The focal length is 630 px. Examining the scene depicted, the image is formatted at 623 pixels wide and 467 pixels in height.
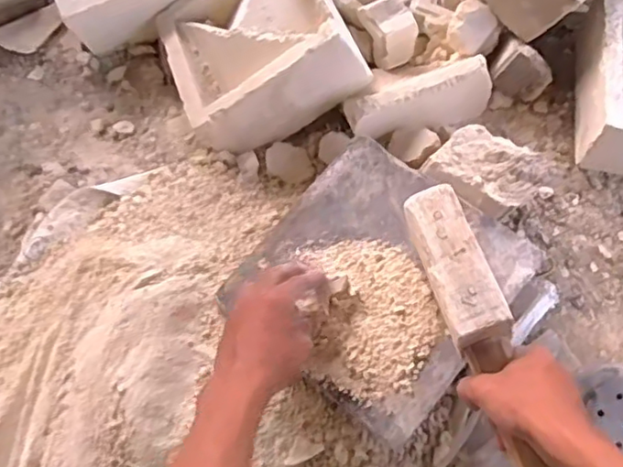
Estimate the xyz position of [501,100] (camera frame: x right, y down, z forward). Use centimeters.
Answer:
(24.0, -16.8, 77.6)

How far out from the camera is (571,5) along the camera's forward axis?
0.669 m

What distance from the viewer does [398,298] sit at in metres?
0.619

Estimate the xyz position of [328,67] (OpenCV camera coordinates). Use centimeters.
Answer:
(2.0, -18.3, 69.4)

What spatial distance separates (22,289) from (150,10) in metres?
0.362

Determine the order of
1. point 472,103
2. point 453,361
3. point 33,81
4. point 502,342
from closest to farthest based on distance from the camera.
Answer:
1. point 502,342
2. point 453,361
3. point 472,103
4. point 33,81

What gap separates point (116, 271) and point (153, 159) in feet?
0.561

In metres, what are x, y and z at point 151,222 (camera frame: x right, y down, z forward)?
(-0.174, -0.012, 0.705)

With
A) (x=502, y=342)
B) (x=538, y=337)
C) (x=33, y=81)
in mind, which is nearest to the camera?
(x=502, y=342)

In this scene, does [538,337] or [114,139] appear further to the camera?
[114,139]

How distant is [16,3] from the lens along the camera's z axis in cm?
84.4

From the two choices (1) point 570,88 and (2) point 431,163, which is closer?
(2) point 431,163

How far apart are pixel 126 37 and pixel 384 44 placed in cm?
32.3

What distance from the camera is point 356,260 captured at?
0.639 m

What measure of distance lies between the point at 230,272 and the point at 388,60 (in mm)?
327

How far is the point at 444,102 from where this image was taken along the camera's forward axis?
0.720 meters

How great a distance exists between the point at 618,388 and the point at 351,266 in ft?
0.919

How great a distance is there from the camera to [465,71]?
0.700 metres

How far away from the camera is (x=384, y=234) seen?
65.0 cm

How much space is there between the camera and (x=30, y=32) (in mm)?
850

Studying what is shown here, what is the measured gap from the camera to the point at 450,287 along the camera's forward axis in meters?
0.510

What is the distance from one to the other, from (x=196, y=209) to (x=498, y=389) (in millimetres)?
391

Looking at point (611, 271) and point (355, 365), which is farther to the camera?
point (611, 271)
